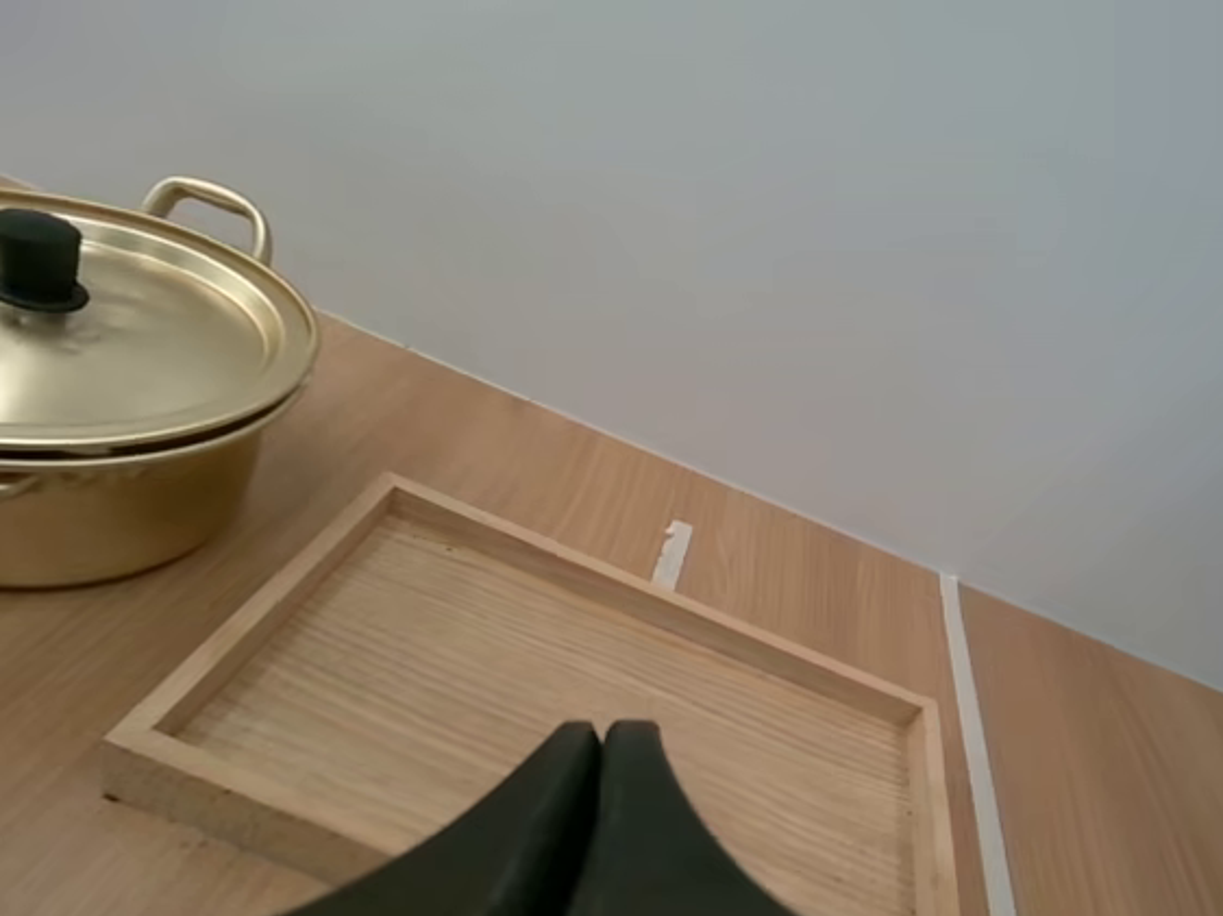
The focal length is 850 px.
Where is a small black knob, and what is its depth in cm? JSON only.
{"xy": [40, 244], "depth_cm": 26.3}
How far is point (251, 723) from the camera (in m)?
0.261
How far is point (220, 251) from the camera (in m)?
0.348
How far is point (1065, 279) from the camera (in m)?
0.417
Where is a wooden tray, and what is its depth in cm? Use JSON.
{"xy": [427, 640], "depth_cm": 31.4}
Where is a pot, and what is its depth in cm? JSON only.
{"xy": [157, 342], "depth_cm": 28.6}
